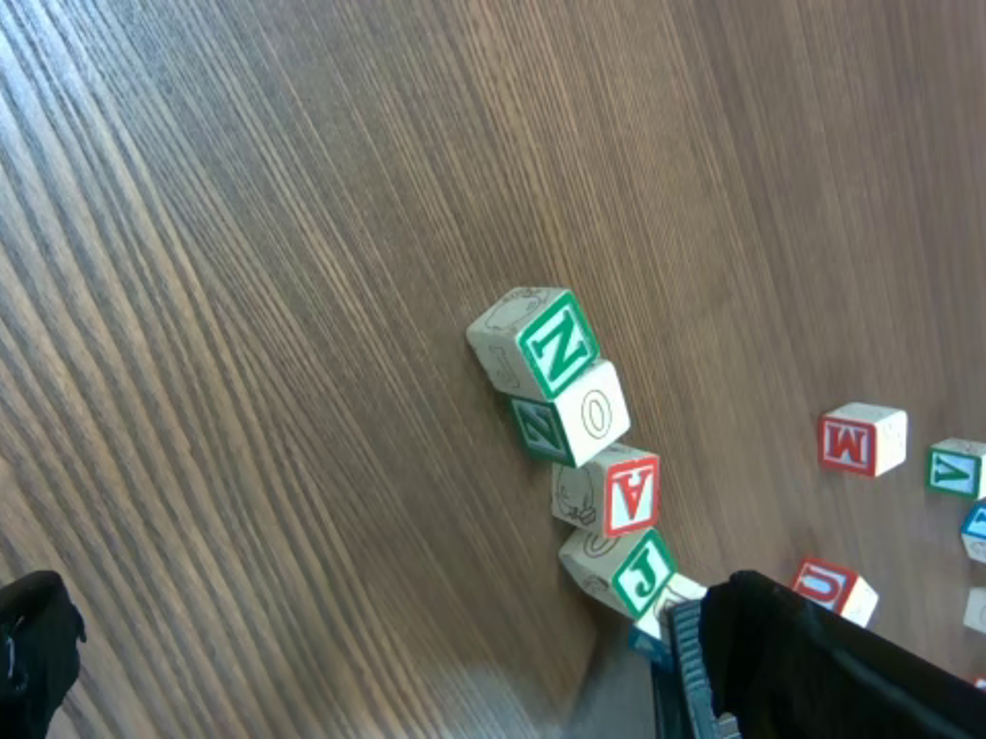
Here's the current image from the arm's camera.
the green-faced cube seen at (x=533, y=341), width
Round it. 4cm.
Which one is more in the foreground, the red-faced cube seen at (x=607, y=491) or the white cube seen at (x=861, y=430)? The red-faced cube.
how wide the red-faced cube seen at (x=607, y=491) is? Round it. 4cm.
